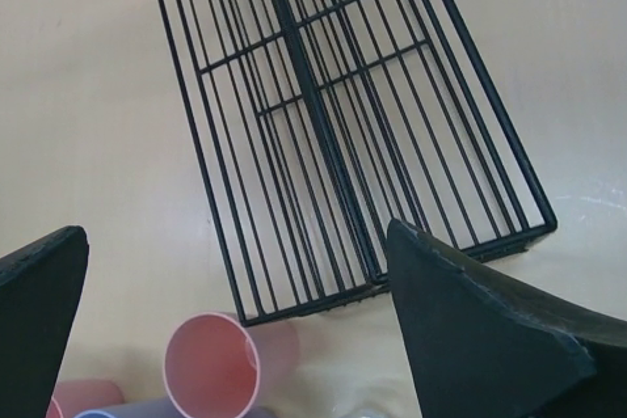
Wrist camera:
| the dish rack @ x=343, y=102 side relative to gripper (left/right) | Right |
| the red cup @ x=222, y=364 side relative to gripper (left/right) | Left |
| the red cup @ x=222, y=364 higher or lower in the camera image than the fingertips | Lower |
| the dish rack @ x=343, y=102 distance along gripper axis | 31.4 cm |
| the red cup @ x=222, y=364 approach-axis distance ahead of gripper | 8.8 cm |
